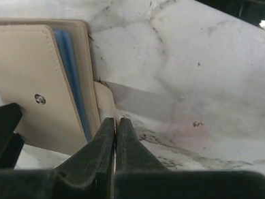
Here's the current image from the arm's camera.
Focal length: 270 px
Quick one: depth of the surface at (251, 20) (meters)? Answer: 0.134 m.
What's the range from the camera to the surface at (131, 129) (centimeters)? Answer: 12.3 cm.
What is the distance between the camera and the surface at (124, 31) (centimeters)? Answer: 15.9 cm.
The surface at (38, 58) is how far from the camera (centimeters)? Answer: 15.8 cm.
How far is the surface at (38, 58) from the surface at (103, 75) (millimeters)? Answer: 43 mm.
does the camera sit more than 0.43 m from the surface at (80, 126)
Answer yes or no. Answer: No.
